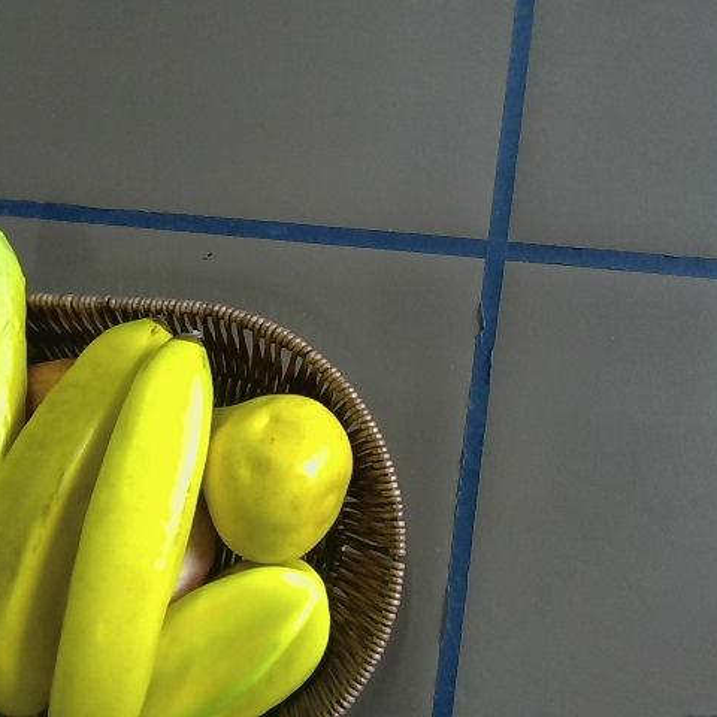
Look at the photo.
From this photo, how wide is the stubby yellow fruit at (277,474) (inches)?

2.5 inches.

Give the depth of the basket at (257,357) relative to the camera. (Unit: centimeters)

35.3 centimeters.

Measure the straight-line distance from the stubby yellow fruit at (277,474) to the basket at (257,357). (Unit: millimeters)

82 millimeters.

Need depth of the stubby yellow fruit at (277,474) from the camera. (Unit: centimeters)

29.0 centimeters.

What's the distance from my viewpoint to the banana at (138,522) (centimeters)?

27.0 centimeters.

